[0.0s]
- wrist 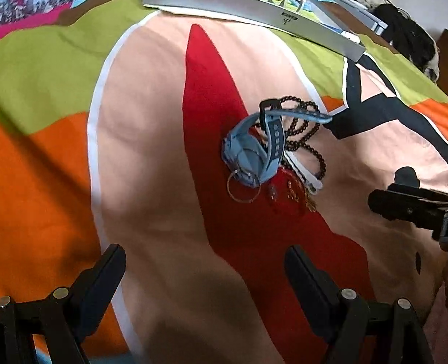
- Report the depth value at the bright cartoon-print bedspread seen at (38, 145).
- about 14.4 cm
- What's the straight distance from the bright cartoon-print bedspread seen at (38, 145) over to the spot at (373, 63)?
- about 58.4 cm
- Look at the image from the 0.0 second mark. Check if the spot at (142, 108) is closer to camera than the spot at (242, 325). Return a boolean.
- false
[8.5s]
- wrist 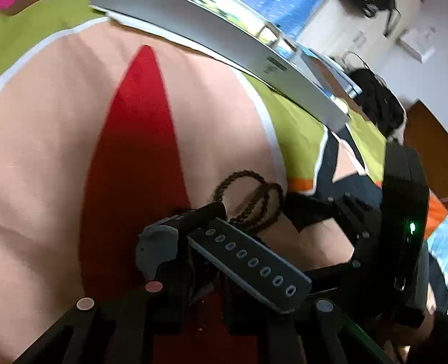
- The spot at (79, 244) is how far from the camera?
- about 9.7 cm
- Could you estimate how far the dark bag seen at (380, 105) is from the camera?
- about 82.2 cm
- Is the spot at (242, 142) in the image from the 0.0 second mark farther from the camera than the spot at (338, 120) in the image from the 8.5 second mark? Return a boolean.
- false
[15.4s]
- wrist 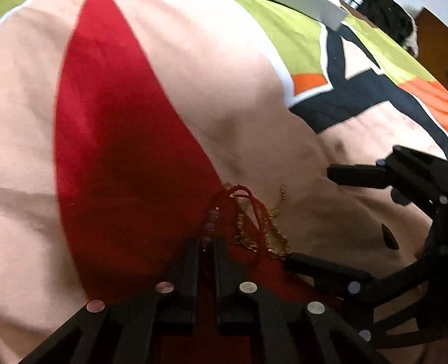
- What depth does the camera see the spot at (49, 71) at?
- about 8.6 cm
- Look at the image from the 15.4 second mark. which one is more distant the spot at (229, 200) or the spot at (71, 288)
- the spot at (229, 200)
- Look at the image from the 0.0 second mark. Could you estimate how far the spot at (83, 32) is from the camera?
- about 18.0 cm
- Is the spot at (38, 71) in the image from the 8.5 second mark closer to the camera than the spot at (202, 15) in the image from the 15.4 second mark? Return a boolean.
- true
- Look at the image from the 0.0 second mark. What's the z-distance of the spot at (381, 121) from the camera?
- about 29.1 cm
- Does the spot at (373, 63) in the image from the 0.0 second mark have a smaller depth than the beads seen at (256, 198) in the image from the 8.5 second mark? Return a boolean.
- false
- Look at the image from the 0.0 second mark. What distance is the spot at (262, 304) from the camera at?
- about 12.2 cm
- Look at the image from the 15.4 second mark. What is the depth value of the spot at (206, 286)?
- about 10.4 cm
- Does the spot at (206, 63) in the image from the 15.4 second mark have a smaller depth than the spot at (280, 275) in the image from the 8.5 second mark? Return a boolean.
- false
